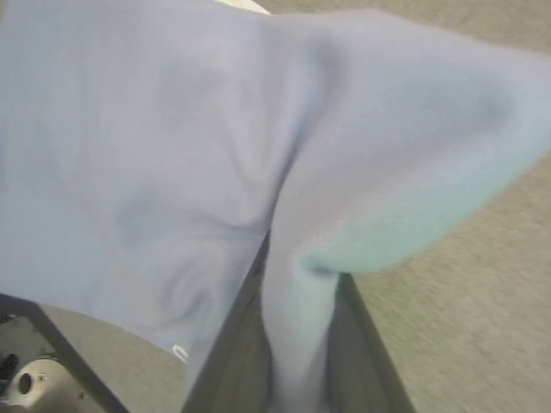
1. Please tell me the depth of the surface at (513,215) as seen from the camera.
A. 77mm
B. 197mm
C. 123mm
C
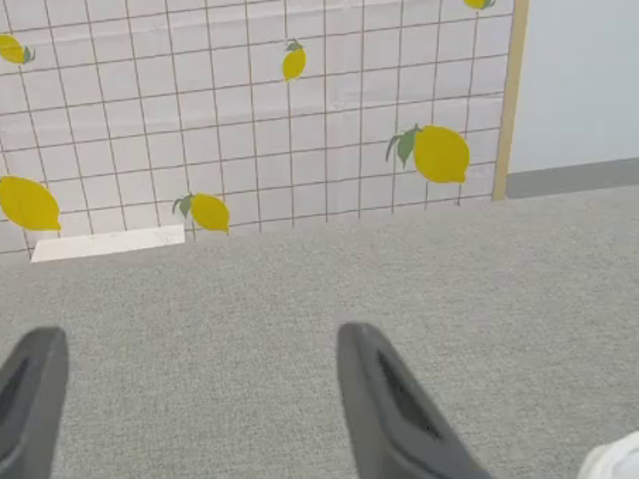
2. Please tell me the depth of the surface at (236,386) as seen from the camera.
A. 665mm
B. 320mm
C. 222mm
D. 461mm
B
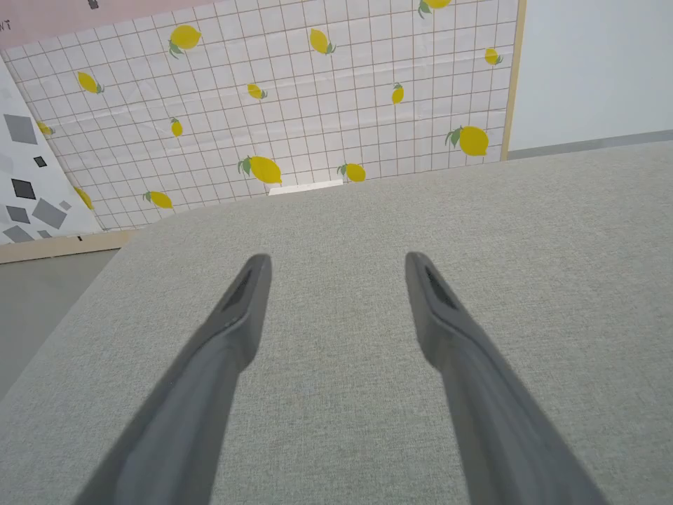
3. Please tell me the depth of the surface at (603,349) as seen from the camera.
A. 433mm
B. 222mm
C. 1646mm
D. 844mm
B
